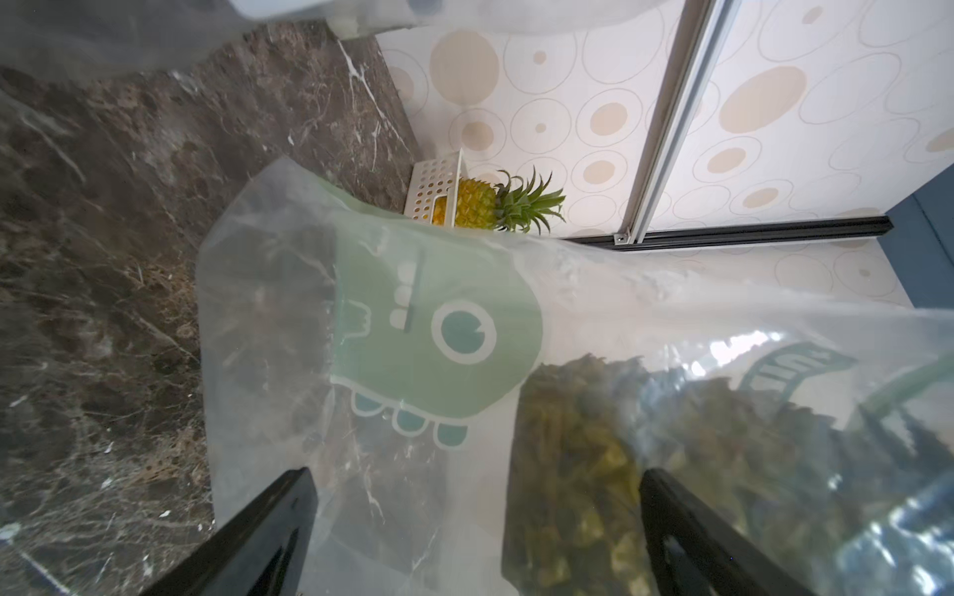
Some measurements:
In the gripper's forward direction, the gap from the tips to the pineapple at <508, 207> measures 42.9 cm.
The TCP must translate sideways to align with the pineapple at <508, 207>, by 5.3 cm to the right.
